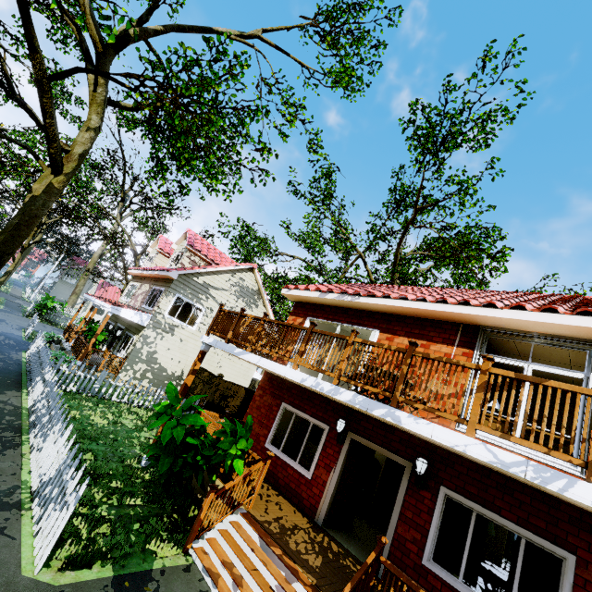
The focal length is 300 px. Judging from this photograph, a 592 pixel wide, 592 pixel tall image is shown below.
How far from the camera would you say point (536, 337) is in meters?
6.22

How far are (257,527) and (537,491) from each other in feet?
16.9

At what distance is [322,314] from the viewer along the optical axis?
1051 cm

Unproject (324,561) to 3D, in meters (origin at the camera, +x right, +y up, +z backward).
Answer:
(0.54, -5.05, -5.62)

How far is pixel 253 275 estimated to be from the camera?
19969mm

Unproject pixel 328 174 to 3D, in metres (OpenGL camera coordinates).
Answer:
(1.94, 7.19, -17.50)

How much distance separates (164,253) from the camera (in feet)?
69.1

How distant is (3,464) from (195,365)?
4.22 meters

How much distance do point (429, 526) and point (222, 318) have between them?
6952 mm

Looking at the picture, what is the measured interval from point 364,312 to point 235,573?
684 cm

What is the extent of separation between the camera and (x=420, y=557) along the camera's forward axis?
572 centimetres

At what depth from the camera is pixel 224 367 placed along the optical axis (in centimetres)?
1898

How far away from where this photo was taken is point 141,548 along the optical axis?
514 centimetres

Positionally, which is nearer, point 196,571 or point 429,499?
point 196,571

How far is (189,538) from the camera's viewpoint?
217 inches

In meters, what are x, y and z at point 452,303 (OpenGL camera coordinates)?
(3.73, -0.19, -7.05)

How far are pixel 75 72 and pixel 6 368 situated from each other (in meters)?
10.5

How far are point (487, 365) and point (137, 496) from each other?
24.5 feet

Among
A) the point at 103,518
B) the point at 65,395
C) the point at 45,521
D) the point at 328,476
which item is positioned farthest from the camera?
the point at 65,395

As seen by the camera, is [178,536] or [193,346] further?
[193,346]

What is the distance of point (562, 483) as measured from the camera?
3.00 m

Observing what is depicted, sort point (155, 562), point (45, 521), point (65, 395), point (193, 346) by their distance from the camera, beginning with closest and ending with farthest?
1. point (45, 521)
2. point (155, 562)
3. point (65, 395)
4. point (193, 346)

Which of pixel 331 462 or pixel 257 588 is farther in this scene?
pixel 331 462
